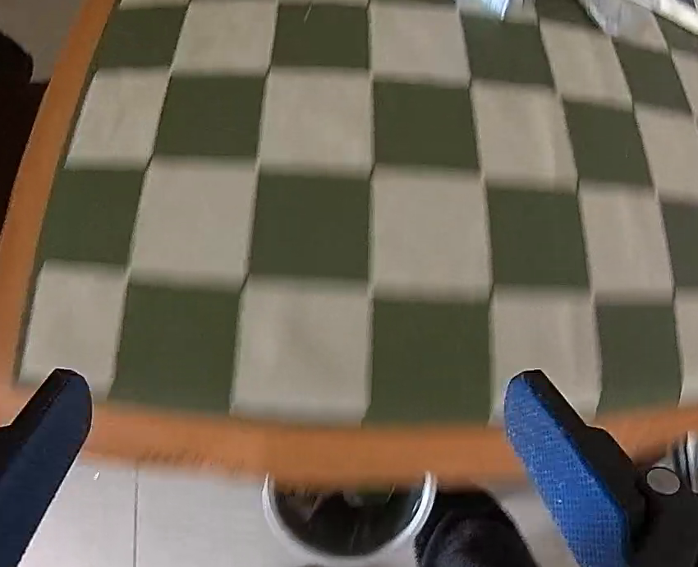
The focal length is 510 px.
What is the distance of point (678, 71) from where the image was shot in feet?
1.25

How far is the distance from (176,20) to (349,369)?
30.2cm

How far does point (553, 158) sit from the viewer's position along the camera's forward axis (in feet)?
1.11

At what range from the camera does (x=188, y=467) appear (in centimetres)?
27.6

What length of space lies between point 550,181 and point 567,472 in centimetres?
28.1

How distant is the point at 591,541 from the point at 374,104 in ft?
1.03

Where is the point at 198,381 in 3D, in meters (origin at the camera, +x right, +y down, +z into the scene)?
(-0.086, 0.059, 0.281)

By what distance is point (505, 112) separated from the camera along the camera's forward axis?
34.5 cm

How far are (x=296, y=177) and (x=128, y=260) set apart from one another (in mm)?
121

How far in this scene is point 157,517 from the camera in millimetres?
901

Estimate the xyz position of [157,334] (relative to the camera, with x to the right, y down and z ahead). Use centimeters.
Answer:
(-11.4, 3.3, 28.5)

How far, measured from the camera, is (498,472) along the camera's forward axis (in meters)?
0.30

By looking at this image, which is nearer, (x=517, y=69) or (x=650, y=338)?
(x=650, y=338)

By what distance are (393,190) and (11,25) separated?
1564mm

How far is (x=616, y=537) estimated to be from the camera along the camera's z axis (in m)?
0.07

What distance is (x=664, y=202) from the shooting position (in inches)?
13.28

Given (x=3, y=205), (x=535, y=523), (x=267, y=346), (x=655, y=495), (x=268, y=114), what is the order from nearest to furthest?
(x=655, y=495), (x=267, y=346), (x=268, y=114), (x=3, y=205), (x=535, y=523)

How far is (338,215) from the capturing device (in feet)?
1.03

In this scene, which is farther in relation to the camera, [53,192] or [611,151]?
[611,151]

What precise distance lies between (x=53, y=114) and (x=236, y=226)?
0.18 m

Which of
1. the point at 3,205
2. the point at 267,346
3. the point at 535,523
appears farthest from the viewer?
the point at 535,523

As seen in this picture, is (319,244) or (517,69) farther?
(517,69)

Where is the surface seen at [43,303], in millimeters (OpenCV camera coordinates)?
(-196, 18, 283)
